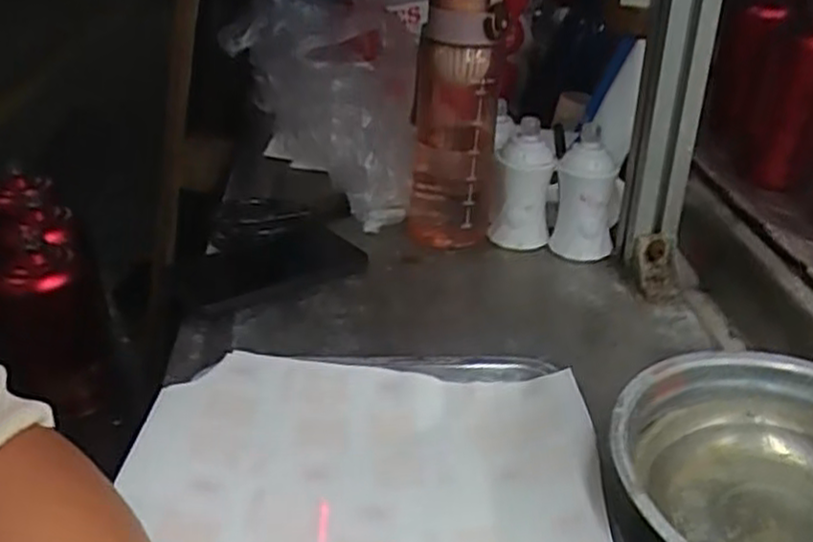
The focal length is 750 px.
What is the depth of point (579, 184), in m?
0.672
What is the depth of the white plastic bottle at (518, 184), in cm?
71.6
